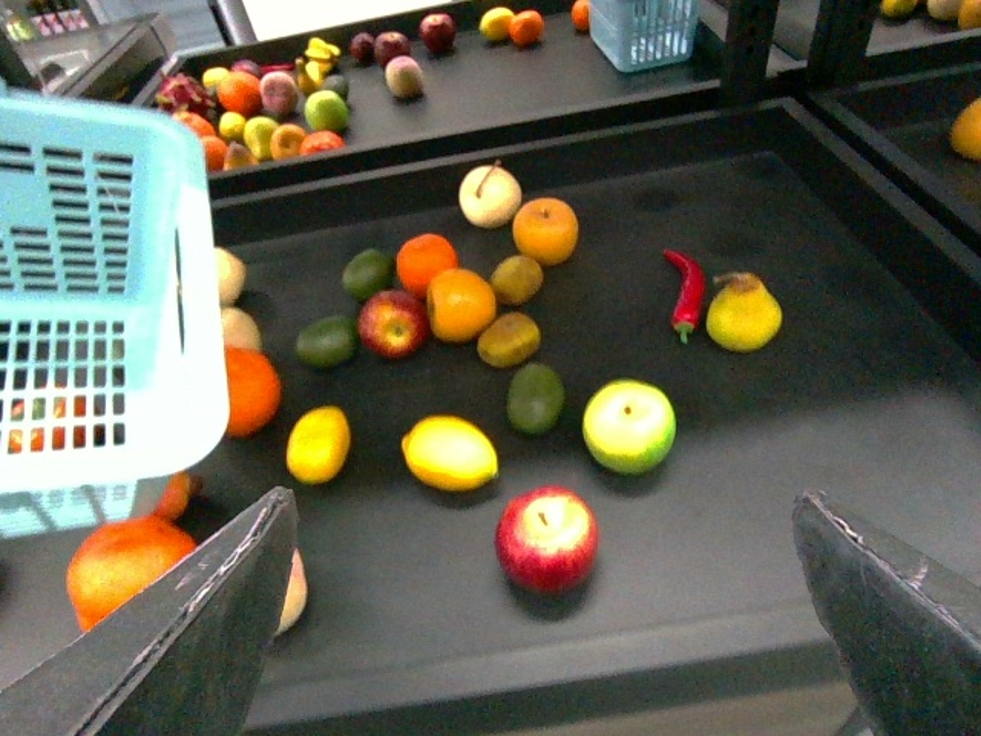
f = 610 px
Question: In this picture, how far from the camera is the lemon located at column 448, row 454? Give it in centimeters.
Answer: ~56.7 cm

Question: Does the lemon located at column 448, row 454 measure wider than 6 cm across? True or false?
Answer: true

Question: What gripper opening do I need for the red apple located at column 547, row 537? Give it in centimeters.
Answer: ~8.1 cm

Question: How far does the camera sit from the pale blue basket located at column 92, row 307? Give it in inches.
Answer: ~22.2 in

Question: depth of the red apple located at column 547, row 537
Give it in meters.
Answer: ~0.473 m

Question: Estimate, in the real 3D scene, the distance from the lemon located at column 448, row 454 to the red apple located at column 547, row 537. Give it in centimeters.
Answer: ~13.6 cm

